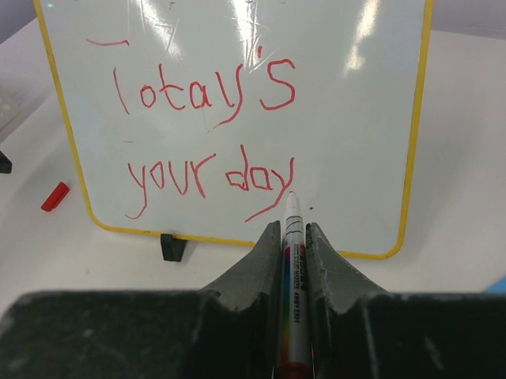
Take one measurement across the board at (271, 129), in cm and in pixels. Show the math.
Real size ≈ 34.7 cm
Endpoints: (67, 129), (416, 129)
Size in the image = 416 - 67 = 349 px
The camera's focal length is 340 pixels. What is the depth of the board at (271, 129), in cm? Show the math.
Distance = focal length · real size / size in the image = 340 · 34.7 / 349 = 33.8 cm
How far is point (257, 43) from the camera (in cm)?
28.9
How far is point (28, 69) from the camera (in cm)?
61.8
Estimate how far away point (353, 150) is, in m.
0.31
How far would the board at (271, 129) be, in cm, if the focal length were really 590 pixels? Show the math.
Distance = focal length · real size / size in the image = 590 · 34.7 / 349 = 58.7 cm
